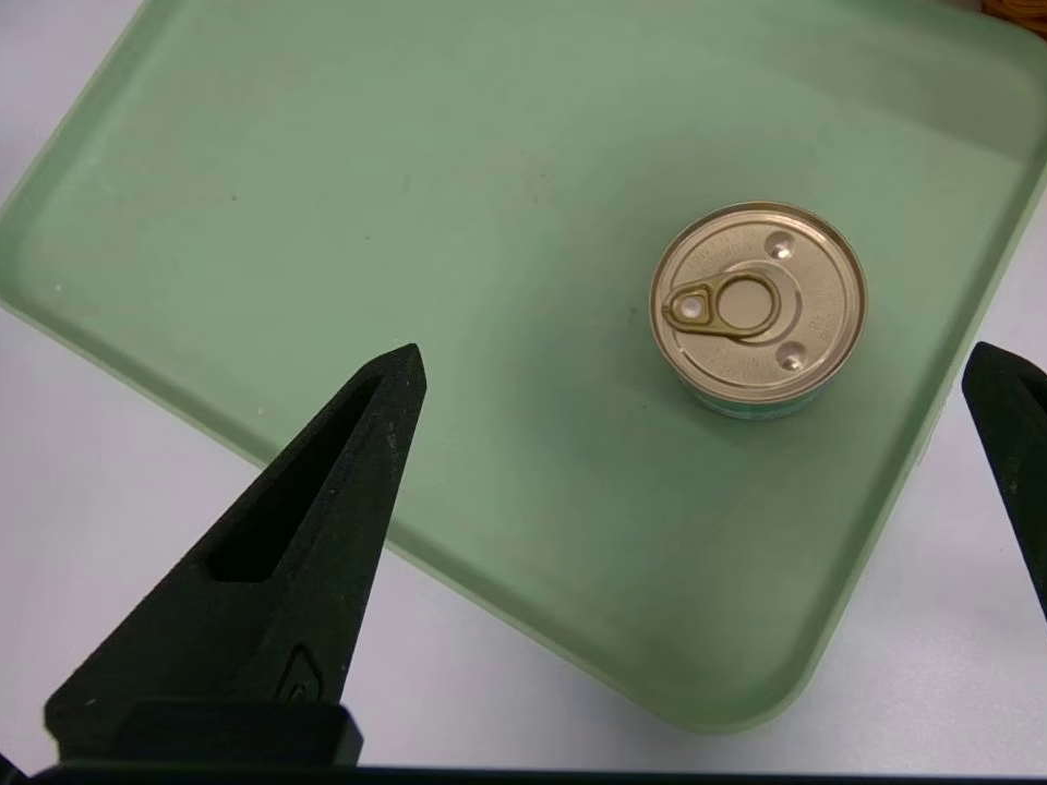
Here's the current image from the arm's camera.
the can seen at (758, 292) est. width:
6.6 cm.
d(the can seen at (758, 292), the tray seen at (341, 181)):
18.6 cm.
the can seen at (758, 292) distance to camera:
22.0 cm.
